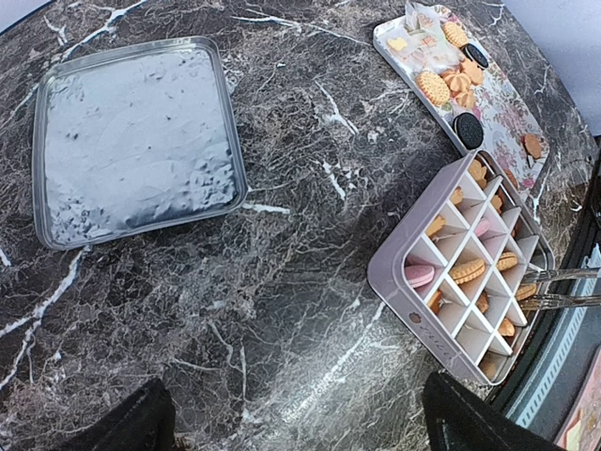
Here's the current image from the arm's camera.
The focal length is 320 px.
depth from camera for the surface at [157, 152]
In cm, please.
Answer:
26 cm
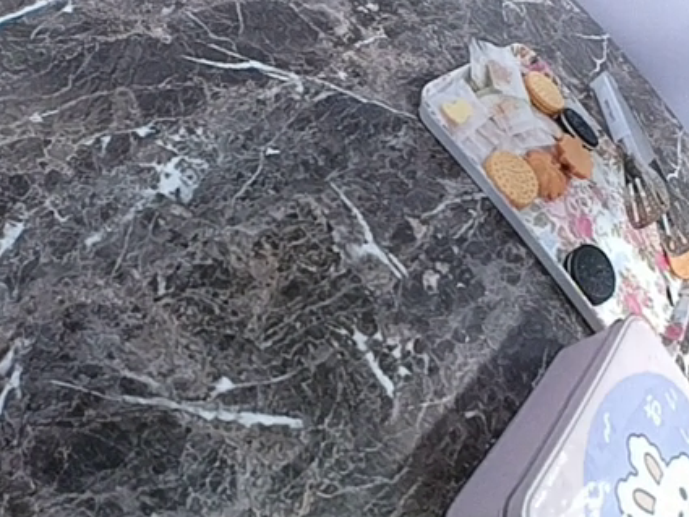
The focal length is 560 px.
depth from camera for the surface at [135, 495]
In cm, please.
Answer:
21 cm
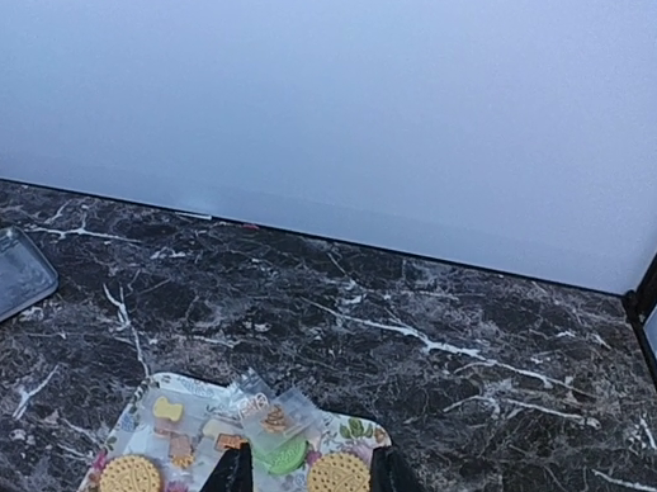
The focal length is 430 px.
depth from camera for the surface at [397, 340]
In cm, please.
Answer:
43 cm
